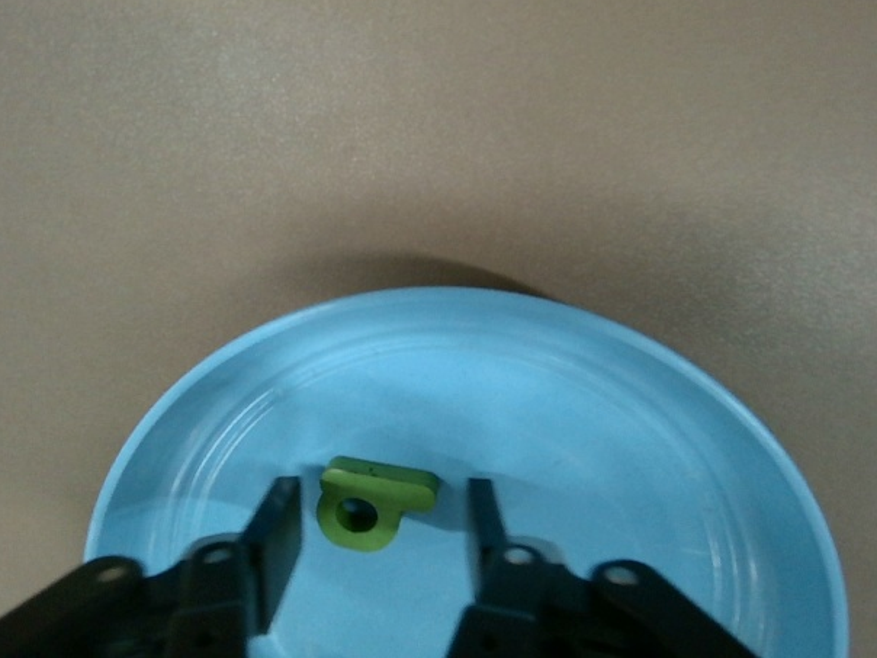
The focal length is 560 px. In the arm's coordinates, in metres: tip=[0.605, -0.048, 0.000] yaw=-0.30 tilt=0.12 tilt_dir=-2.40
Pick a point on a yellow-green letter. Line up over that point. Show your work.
Yellow-green letter: pixel (372, 501)
Going straight down, the gripper lands at: (381, 528)
Error right in the image ≈ -0.002 m
Error up in the image ≈ 0.012 m
Image right, in the arm's axes = (cos(yaw), sin(yaw)) = (cos(-0.30), sin(-0.30)) = (0.955, -0.296)
Image up, in the arm's axes = (-sin(yaw), cos(yaw)) = (0.296, 0.955)
Move = error right · image right + error up · image up = -0.002 · (0.955, -0.296) + 0.012 · (0.296, 0.955) = (0.002, 0.012) m
Target = tip + move = (0.605, -0.048) + (0.002, 0.012) = (0.607, -0.036) m
Length of the move = √(0.002² + 0.012²) = 0.012 m
Lined up before the move (within 0.02 m)? 0.012 < 0.02, so yes
